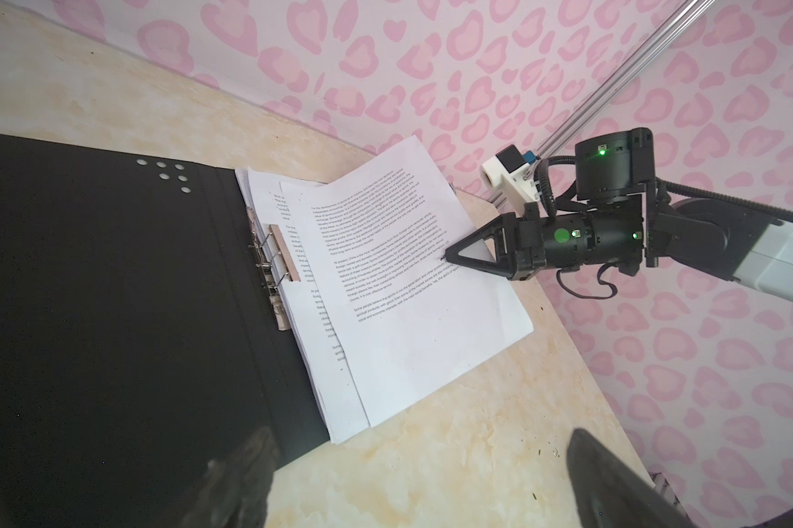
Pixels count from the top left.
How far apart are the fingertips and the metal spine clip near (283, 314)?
9.8 inches
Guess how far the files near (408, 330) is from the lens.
14.7 inches
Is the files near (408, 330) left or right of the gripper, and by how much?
0.3 inches left
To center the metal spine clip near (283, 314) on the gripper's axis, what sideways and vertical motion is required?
5.1 inches left, then 3.3 inches down
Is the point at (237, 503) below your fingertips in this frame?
yes
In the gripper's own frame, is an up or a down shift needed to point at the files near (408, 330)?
down
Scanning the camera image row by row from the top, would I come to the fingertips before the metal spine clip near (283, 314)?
no
